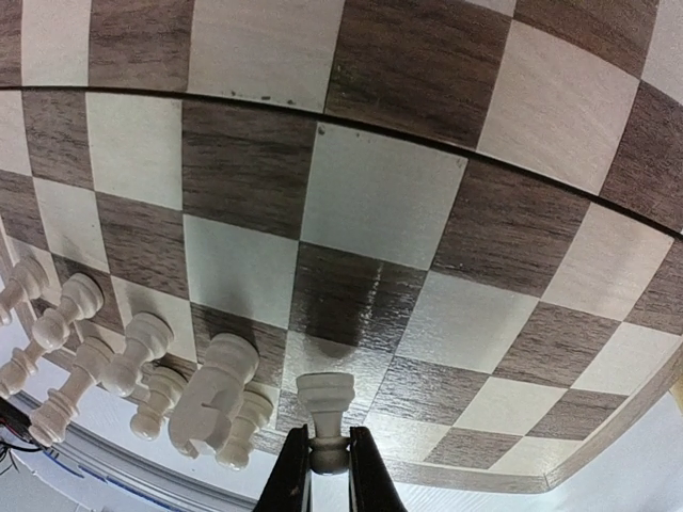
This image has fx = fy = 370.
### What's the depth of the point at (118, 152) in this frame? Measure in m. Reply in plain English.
The camera sees the point at (118, 152) at a depth of 0.080 m.

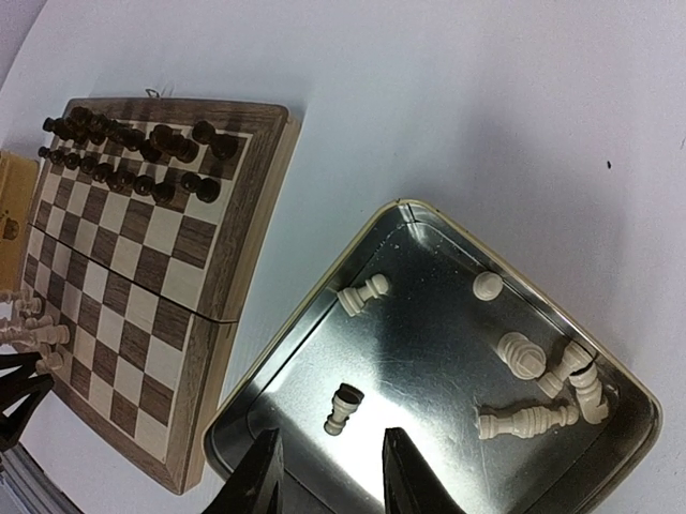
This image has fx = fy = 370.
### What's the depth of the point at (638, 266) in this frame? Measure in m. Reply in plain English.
The camera sees the point at (638, 266) at a depth of 0.173 m.

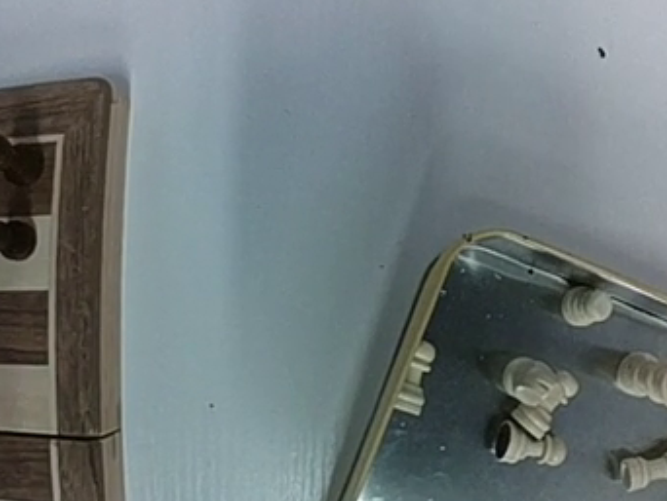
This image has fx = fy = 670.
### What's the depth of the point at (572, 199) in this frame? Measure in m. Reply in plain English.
The camera sees the point at (572, 199) at a depth of 0.269 m.

